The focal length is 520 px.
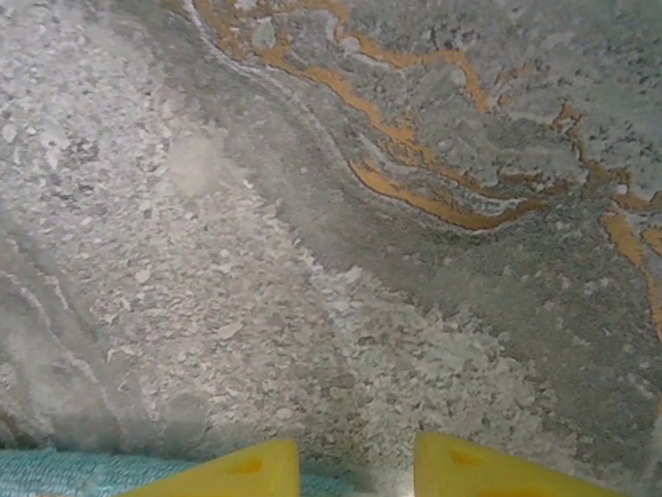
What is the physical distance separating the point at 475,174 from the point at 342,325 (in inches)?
1.48

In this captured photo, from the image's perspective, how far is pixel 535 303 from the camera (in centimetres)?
8.9

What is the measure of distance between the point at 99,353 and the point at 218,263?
0.04m

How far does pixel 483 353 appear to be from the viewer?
93mm

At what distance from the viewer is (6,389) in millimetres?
129

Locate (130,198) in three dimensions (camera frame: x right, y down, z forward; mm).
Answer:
(-43, -11, 112)

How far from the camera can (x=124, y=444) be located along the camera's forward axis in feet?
0.39

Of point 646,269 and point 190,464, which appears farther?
point 190,464

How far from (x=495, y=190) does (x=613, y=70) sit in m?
0.03

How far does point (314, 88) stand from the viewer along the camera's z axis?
0.10 m

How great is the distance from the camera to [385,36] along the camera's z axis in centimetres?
9.3

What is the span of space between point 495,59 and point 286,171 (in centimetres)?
4.2

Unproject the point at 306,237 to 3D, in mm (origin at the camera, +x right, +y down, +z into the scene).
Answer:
(-5, -2, 101)

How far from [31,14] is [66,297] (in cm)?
6.2

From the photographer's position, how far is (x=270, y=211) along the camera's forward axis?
103 millimetres

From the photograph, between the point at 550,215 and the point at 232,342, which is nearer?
the point at 550,215

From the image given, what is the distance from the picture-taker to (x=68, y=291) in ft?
0.39

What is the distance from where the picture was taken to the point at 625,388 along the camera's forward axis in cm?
8.6

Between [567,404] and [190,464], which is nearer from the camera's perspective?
[567,404]

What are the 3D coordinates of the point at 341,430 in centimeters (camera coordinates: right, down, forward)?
(0.2, 3.7, 10.3)

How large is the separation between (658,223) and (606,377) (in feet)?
0.09
